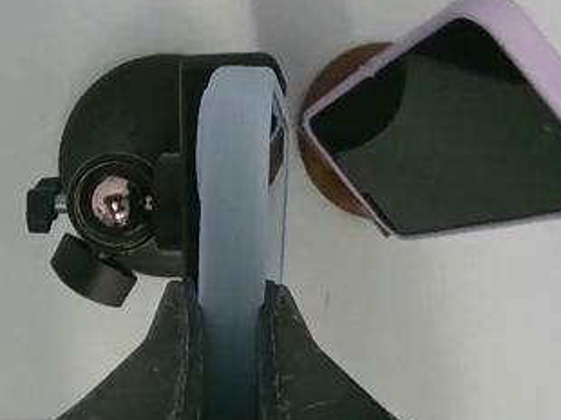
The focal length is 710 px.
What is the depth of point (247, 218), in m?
0.127
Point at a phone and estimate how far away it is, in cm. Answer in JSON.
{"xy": [467, 129], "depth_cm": 22.9}
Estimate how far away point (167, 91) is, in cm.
35.0
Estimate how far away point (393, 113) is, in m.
0.259
